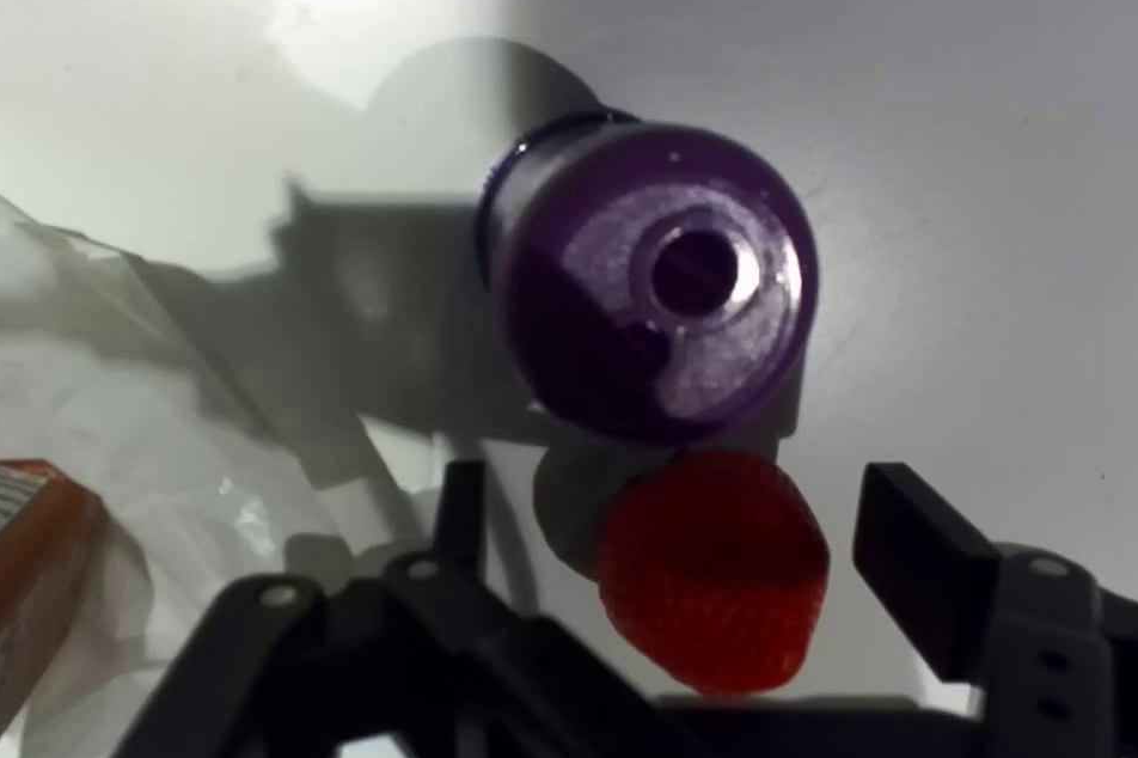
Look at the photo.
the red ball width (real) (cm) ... 4
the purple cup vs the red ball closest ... purple cup
